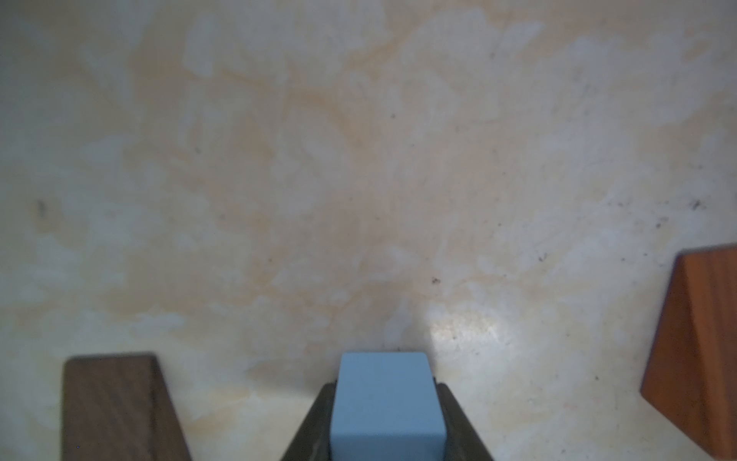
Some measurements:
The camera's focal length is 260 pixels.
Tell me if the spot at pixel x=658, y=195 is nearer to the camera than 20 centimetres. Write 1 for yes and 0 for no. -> 1
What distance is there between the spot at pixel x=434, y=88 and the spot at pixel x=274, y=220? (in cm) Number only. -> 5.5
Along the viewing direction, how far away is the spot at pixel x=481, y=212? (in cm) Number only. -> 7.7
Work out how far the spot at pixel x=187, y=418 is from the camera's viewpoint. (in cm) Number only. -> 9.4
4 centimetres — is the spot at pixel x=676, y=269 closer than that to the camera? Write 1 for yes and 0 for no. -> 0
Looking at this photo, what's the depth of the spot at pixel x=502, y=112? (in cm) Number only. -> 6.9
